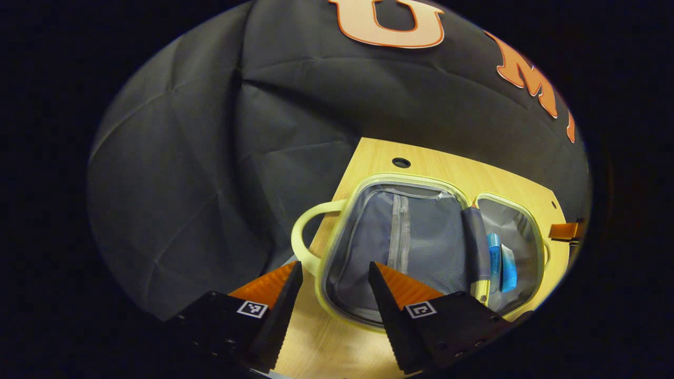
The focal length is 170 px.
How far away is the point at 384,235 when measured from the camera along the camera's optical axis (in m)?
0.27

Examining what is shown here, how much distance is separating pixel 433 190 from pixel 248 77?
71.6 cm

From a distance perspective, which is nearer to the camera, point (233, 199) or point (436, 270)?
point (436, 270)

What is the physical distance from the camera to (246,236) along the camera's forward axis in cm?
62.9

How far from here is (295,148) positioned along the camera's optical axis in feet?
2.06

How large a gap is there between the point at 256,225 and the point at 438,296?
2.442 feet

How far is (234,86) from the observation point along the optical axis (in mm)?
397

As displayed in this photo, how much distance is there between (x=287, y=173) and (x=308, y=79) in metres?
0.42

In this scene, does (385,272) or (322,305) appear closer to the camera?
(385,272)

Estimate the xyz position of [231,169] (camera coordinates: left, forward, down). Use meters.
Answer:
(0.383, 0.521, -0.096)

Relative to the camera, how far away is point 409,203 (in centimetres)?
32.0

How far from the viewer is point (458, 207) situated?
278 mm

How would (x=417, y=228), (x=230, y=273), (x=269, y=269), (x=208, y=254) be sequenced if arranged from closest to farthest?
(x=417, y=228)
(x=208, y=254)
(x=230, y=273)
(x=269, y=269)

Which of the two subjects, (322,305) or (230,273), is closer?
(322,305)

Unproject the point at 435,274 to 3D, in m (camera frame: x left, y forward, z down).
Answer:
(-0.146, 0.191, 0.137)

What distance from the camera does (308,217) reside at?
28.4cm

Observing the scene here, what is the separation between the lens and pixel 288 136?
1.961 feet

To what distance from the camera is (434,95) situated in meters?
0.36

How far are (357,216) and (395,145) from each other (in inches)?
16.63

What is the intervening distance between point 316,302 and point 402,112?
59.6 cm

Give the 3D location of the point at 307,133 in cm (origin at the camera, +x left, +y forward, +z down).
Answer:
(11.3, 60.8, -25.9)

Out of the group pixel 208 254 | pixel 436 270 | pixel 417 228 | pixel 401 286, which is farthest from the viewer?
pixel 208 254

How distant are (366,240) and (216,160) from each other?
53.3 cm
